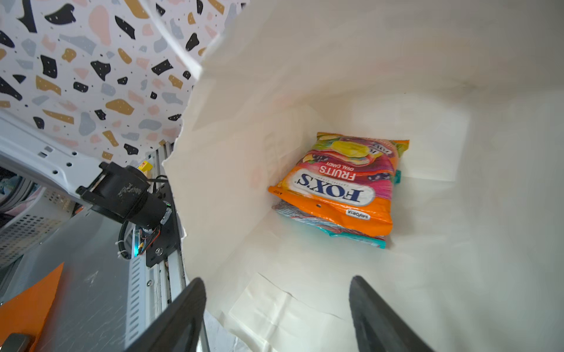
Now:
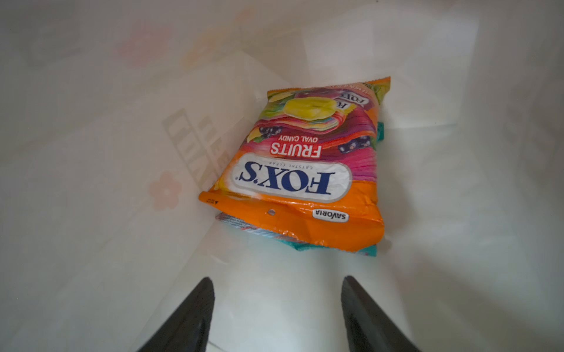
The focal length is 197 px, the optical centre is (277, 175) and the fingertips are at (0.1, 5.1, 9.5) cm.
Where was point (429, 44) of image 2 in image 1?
[438, 125]
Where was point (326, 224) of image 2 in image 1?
[355, 219]
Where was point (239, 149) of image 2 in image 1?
[296, 165]
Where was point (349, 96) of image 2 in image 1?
[378, 147]
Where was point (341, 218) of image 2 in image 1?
[365, 217]
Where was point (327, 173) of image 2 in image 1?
[358, 190]
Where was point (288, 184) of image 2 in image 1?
[331, 192]
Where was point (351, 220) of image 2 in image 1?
[371, 219]
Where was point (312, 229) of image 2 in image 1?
[345, 220]
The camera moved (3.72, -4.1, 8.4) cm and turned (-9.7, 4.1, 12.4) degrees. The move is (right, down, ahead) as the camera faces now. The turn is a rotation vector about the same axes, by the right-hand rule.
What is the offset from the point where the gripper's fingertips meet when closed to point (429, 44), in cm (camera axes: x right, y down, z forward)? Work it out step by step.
In image 1: (438, 125)
Lens distortion: small
Without the rotation = (438, 125) rotated by (9.7, -4.1, -12.4) degrees = (408, 58)
Parallax in x = 408 - 429 = -21 px
Pixels from centre = 408 - 277 = 131 px
Depth = (focal length * move right - pixels from centre * move ahead) / parallax = (197 * 3.72 - 131 * 8.4) / (-21) = (732.84 - 1100.4) / (-21) = -367.56 / (-21) = 17.5 cm
Right of the camera: about 13.5 cm
Down from the camera: about -10.8 cm
Offset = (right, down, depth) - fingertips = (13.5, -10.8, 17.5) - (0.1, 5.1, 9.5) = (13.4, -15.9, 8.0) cm
Would the fingertips close on that exact spot? no
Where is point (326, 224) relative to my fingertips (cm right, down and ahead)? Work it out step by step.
In image 1: (355, 219)
Lens distortion: small
Without the rotation = (355, 219) rotated by (9.7, -4.1, -12.4) degrees = (342, 169)
Parallax in y = 169 - 224 = -55 px
Pixels from centre = 169 - 175 = -6 px
Depth = (focal length * move down - pixels from centre * move ahead) / parallax = (197 * (-4.1) - (-6) * 8.4) / (-55) = (-807.7 - (-50.4)) / (-55) = -757.3 / (-55) = 13.8 cm
Right of the camera: about 3.4 cm
Down from the camera: about 3.2 cm
Offset = (right, down, depth) - fingertips = (3.4, 3.2, 13.8) - (0.1, 5.1, 9.5) = (3.3, -1.9, 4.3) cm
Would the fingertips close on that exact spot? no
